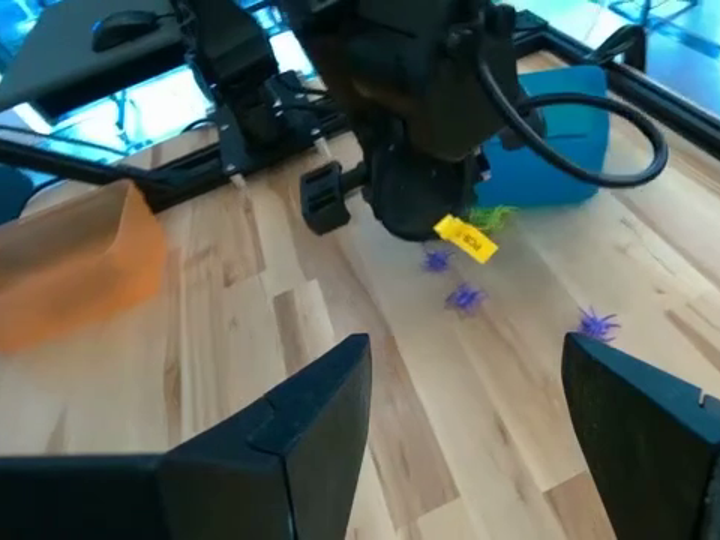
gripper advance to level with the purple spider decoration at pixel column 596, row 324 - 21.3 cm.
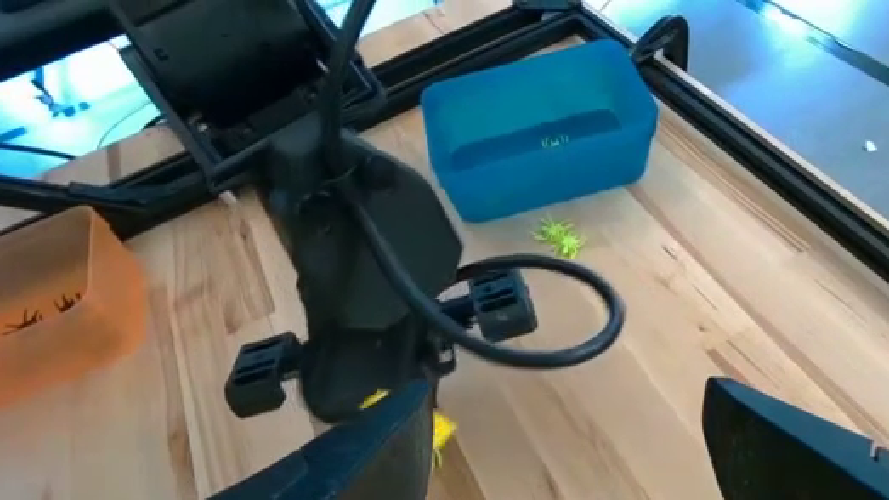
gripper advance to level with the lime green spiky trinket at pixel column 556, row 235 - 35.4 cm.
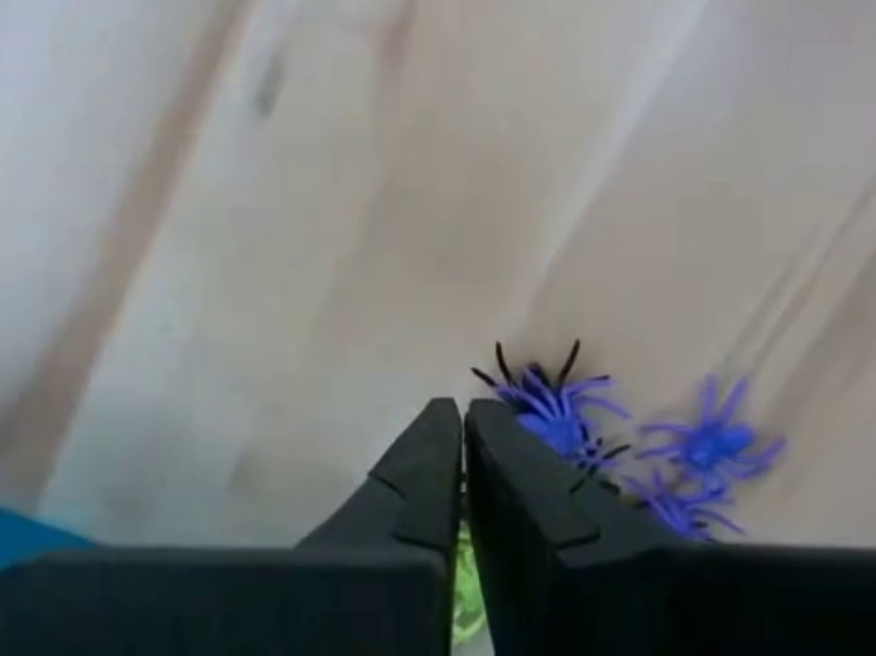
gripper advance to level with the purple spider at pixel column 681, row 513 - 2.7 cm.
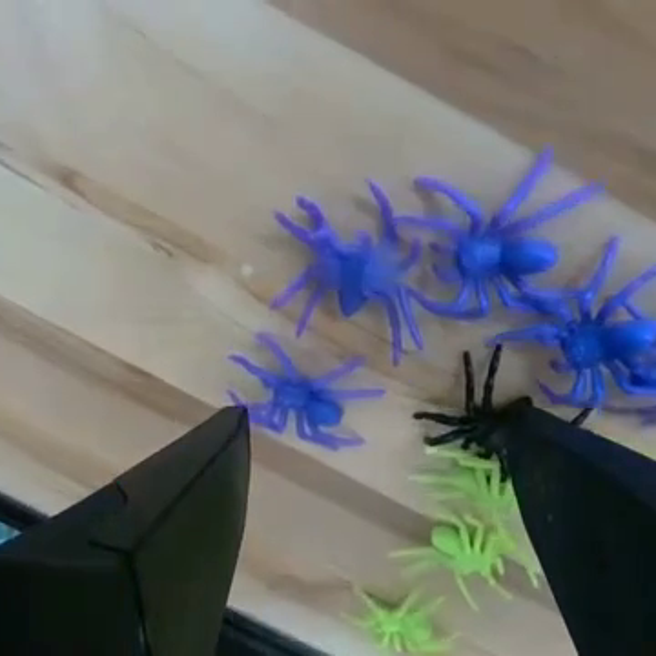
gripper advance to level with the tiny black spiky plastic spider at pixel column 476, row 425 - 0.9 cm.
